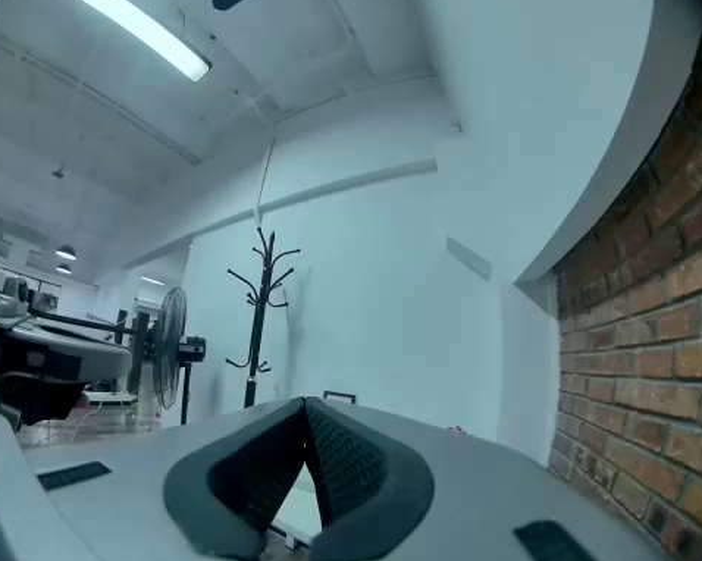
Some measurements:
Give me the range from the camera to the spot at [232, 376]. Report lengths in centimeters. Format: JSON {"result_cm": 124.1}
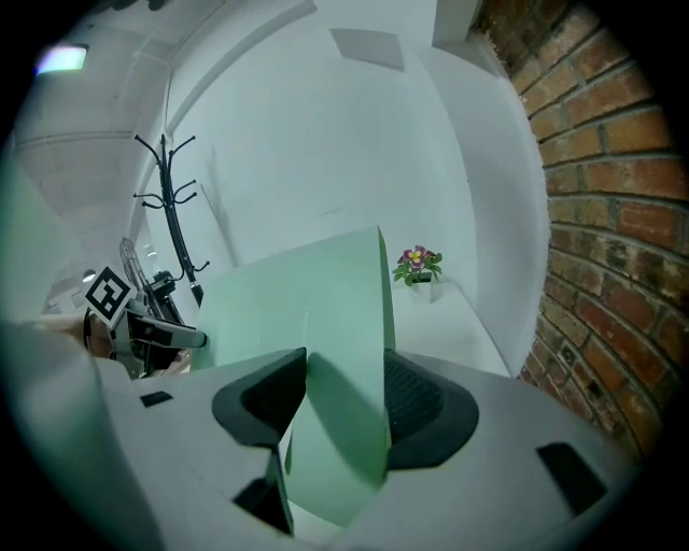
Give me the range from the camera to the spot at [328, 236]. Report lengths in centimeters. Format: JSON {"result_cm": 56.5}
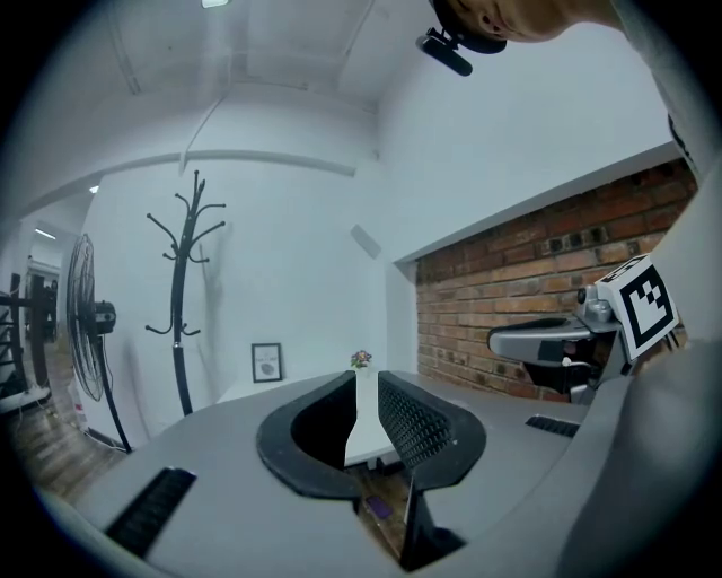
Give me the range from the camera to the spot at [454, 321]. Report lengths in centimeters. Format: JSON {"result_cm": 73.4}
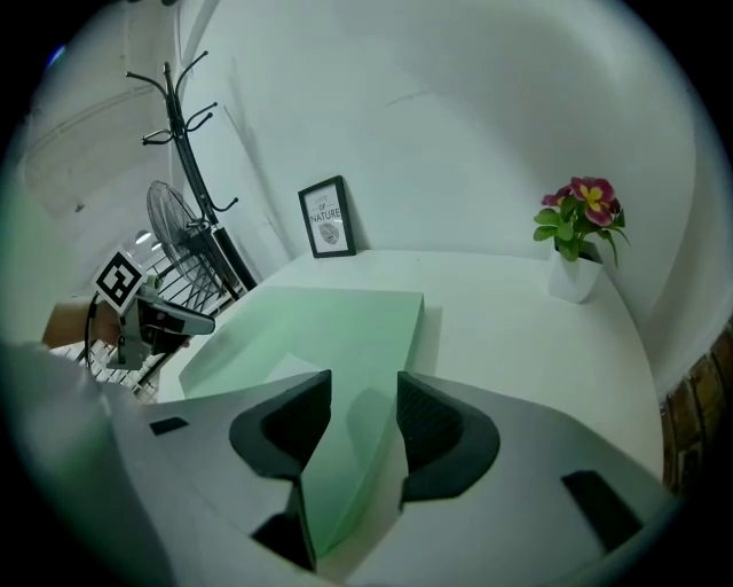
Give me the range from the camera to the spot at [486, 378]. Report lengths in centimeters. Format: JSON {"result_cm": 14.0}
